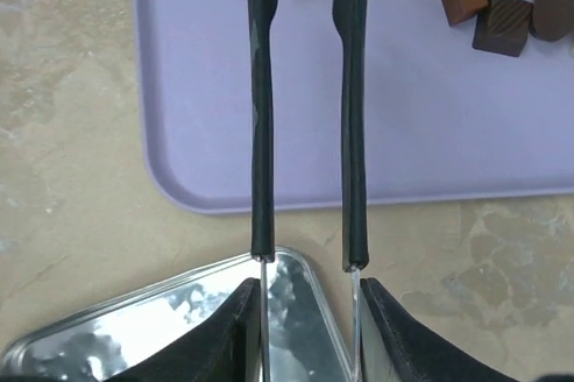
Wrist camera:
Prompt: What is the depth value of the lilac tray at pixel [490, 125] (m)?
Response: 0.282

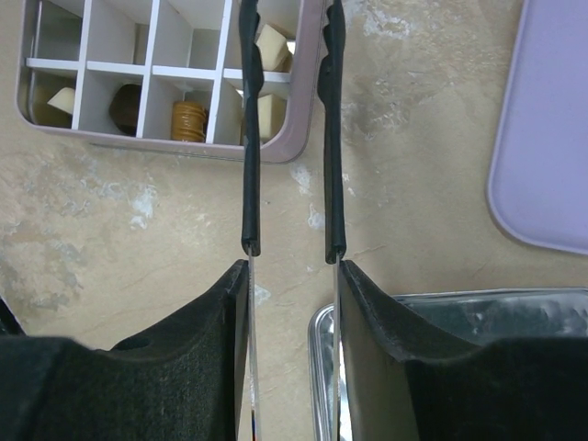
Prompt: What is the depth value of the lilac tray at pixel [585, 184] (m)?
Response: 0.239

